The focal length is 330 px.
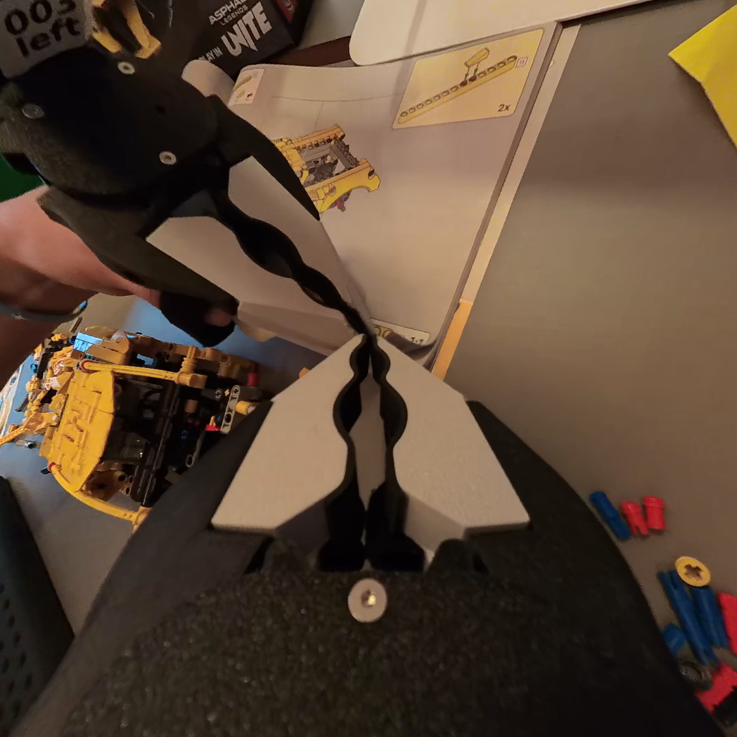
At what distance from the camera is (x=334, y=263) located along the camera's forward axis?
15.4 cm

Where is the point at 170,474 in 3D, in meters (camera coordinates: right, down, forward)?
(-0.118, 0.063, 0.198)

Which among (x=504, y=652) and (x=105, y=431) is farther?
(x=105, y=431)

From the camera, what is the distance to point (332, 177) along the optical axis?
0.726ft

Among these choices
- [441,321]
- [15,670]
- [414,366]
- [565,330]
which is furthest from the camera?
[15,670]

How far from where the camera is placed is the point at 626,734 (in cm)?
3.7

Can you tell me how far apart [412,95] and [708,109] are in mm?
144

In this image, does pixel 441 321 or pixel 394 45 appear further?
pixel 394 45

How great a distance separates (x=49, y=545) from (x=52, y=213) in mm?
369

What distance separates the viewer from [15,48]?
0.368ft

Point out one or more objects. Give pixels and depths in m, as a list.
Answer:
- black box (245, 19): 0.263 m
- page (406, 235): 0.184 m

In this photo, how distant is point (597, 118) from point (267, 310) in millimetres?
167

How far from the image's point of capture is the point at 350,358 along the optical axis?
11.6cm

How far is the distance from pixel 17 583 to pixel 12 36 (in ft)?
1.370

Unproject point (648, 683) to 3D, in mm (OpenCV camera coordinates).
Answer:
(38, 43, 43)

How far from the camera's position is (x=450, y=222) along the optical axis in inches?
6.75

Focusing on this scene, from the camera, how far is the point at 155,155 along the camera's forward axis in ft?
0.434

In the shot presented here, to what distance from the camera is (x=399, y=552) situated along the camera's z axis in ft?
0.496
